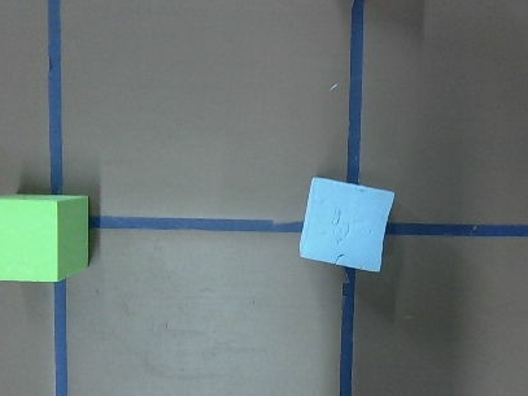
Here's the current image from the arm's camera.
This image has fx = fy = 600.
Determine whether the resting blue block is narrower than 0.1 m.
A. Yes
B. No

A. Yes

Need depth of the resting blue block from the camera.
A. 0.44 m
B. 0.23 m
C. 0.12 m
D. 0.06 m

A. 0.44 m

